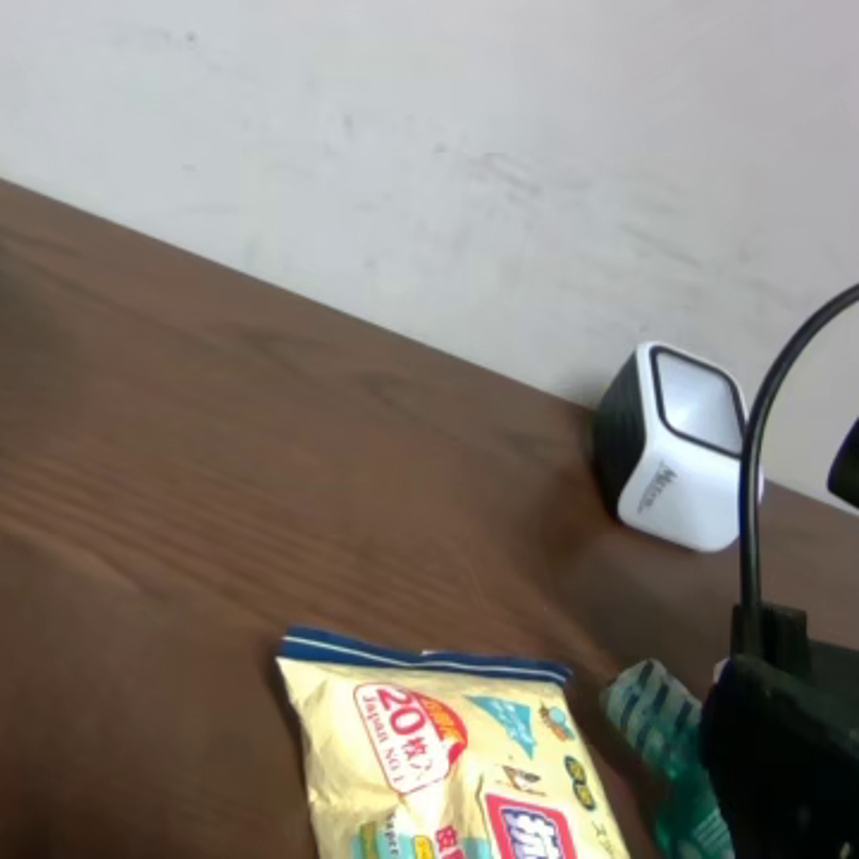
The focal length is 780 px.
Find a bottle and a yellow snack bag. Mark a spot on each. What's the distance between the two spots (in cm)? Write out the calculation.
Bottle: at (652, 707), depth ≈ 32.3 cm
Yellow snack bag: at (449, 774), depth ≈ 25.5 cm
Offset across the image ≈ 9.7 cm
Depth offset = 32.3 − 25.5 = 6.8 cm
Straight-line distance = √(offset across the image² + depth offset²) = √(9.7² + 6.8²) = 11.8 cm
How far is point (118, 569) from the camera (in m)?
0.321
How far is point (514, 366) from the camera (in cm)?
62.7
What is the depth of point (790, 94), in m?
0.516
